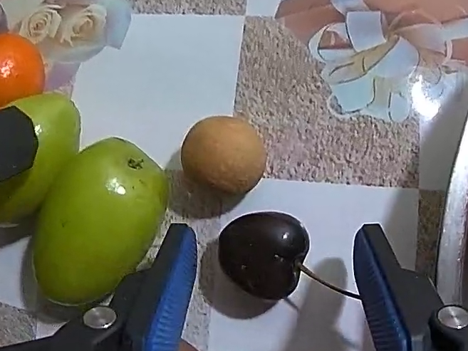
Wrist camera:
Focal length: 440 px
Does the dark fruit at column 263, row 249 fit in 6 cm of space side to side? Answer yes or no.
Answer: yes
